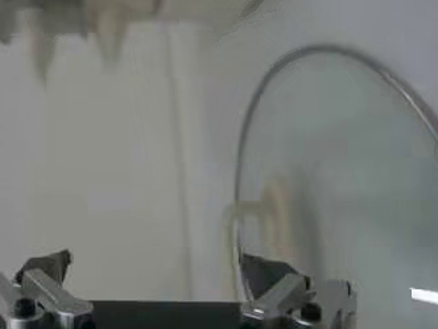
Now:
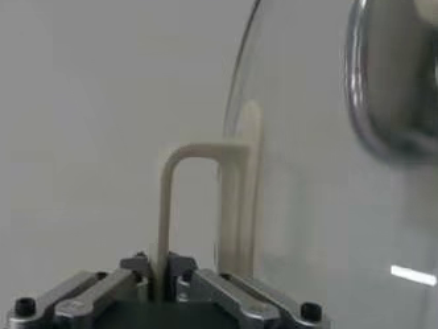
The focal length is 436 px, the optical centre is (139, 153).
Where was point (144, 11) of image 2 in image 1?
out of view
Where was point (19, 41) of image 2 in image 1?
out of view
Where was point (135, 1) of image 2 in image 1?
out of view
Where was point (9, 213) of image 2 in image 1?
out of view
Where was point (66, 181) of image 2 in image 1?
out of view
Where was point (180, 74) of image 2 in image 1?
out of view
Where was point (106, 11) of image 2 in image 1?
out of view
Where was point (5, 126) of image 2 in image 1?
out of view
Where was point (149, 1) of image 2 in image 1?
out of view
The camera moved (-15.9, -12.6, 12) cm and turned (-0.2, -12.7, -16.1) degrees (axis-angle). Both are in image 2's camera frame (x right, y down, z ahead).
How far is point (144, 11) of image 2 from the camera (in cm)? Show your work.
Match in image 1: out of view, so can't triangulate
Estimated depth ~ 58.4 cm
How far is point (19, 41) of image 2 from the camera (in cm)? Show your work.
Match in image 1: out of view, so can't triangulate
Estimated depth ~ 60.5 cm
